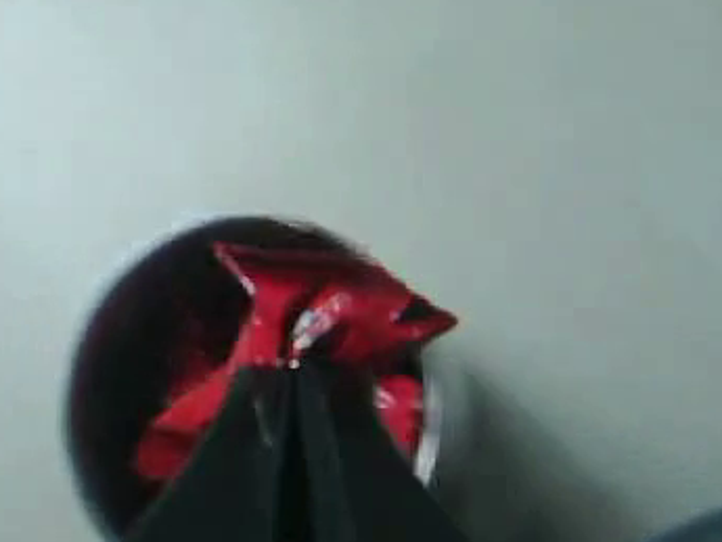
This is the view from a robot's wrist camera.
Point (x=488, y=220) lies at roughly 0.26 m from the camera.
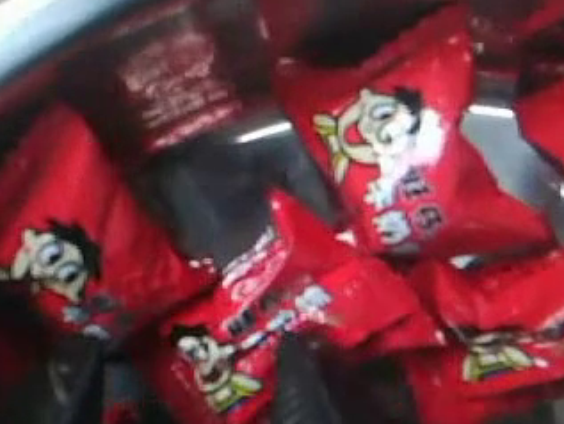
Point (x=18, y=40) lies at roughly 0.10 m from the camera.
